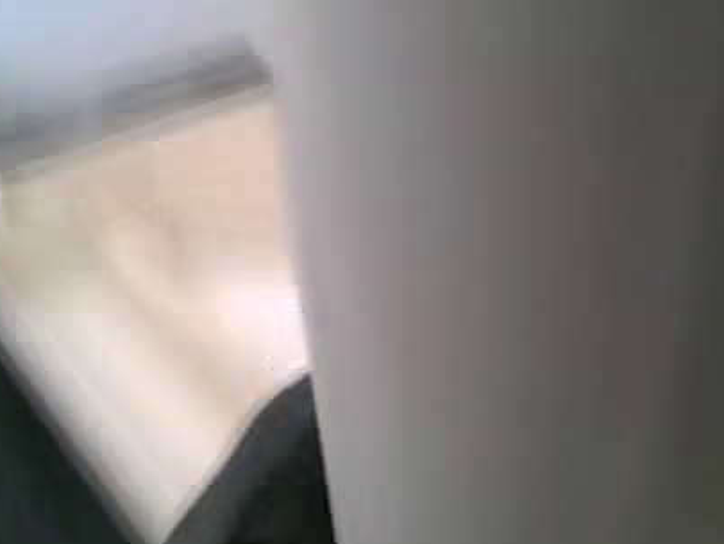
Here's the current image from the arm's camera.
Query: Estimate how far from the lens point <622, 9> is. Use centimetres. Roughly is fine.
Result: 4 centimetres
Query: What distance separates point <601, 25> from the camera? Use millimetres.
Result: 42 millimetres
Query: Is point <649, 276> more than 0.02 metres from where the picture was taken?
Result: yes
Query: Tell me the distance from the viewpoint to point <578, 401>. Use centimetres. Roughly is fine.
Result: 5 centimetres
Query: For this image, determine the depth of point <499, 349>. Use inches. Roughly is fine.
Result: 2 inches
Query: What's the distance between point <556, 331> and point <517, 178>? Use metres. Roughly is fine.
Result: 0.01 metres
